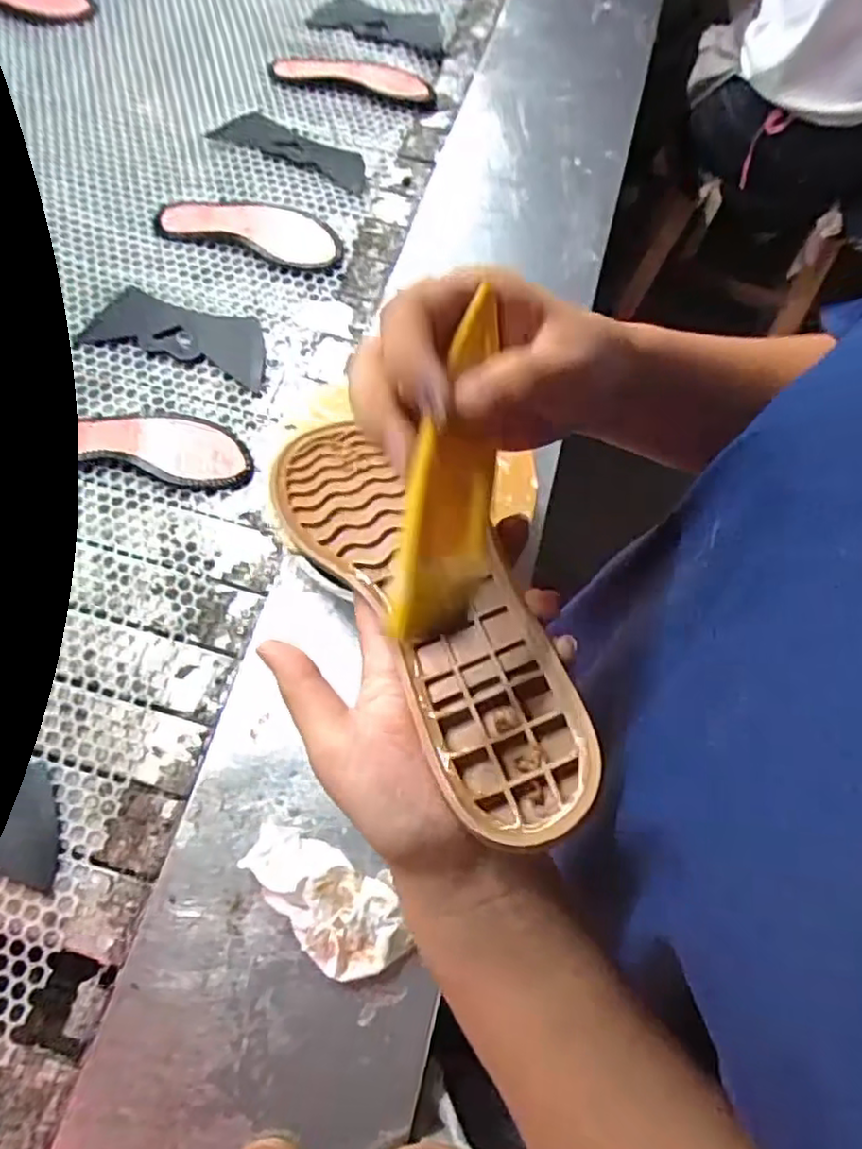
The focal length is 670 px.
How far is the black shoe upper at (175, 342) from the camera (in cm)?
76.0
